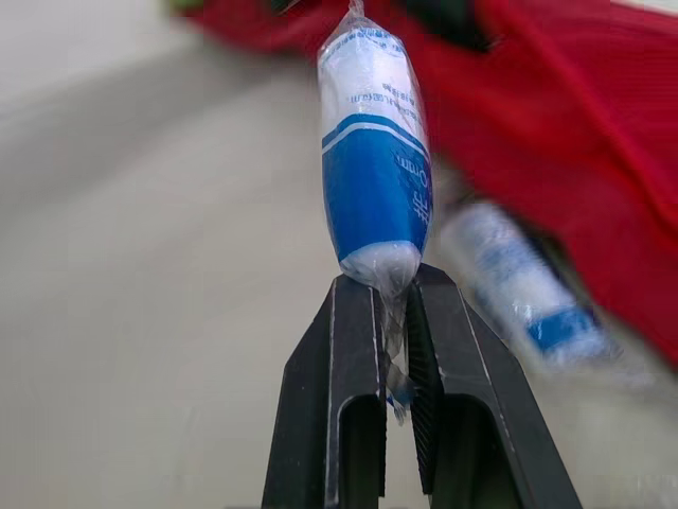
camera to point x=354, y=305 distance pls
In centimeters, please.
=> About 7.3 cm.
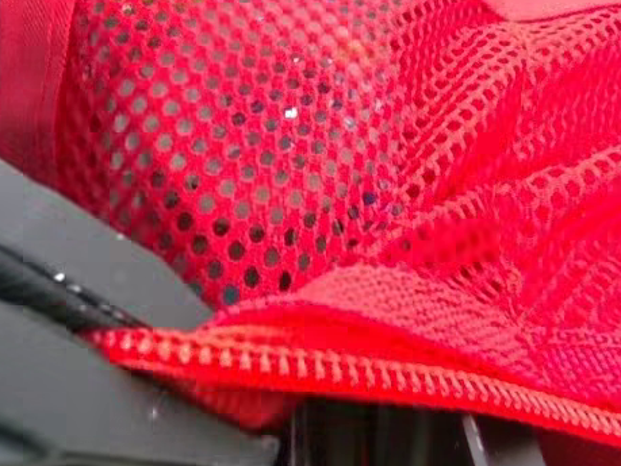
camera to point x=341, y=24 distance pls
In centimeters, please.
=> About 10.2 cm.
